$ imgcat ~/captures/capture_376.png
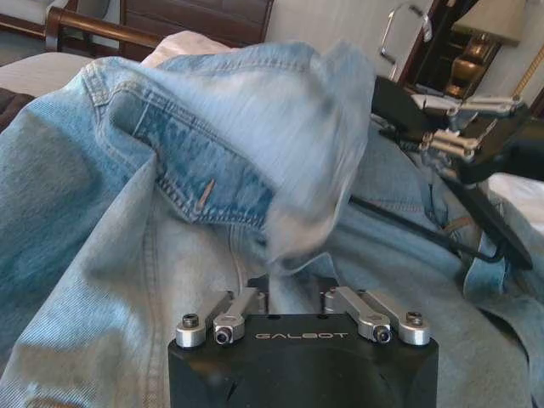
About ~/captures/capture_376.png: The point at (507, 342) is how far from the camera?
That's 0.30 m.
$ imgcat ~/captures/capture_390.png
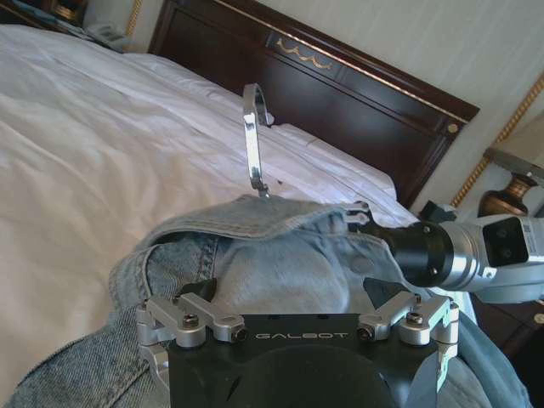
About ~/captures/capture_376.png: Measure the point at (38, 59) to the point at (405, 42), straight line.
Looks like 3.33 m.
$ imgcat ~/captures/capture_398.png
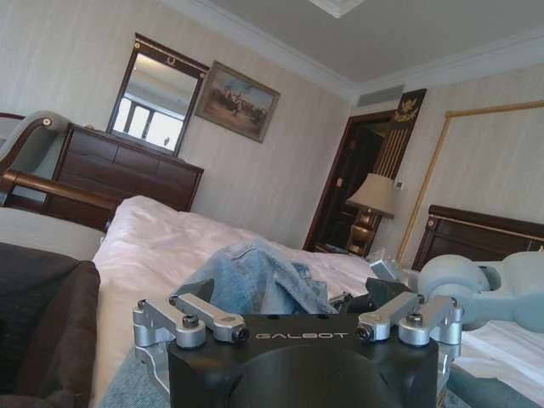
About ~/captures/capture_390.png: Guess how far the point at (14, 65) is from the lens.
0.85 m, roughly.
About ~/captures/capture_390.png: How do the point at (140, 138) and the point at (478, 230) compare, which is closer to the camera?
The point at (478, 230) is closest.
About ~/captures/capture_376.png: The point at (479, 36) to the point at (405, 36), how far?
Estimated: 1.27 m.
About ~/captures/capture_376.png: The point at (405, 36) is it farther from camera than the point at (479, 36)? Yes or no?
yes
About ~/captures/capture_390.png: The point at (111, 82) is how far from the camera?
It's 1.11 m away.
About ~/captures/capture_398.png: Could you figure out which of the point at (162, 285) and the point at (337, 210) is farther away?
the point at (337, 210)
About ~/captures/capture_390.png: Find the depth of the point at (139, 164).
The depth is 0.61 m.
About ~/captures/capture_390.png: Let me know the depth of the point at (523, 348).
Its depth is about 1.46 m.
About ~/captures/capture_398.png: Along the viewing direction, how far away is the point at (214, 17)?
3.45 m, roughly.
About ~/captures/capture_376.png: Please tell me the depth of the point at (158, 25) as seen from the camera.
Roughly 2.69 m.
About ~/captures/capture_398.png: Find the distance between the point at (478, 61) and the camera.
Close to 2.67 m.
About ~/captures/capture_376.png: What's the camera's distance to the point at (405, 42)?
That's 3.42 m.
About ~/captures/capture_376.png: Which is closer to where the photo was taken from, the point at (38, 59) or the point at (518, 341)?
The closer one is the point at (518, 341).
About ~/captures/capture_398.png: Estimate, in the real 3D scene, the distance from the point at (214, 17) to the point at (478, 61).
approx 2.52 m
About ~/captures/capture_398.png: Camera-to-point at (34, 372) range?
It's roughly 0.37 m from the lens.
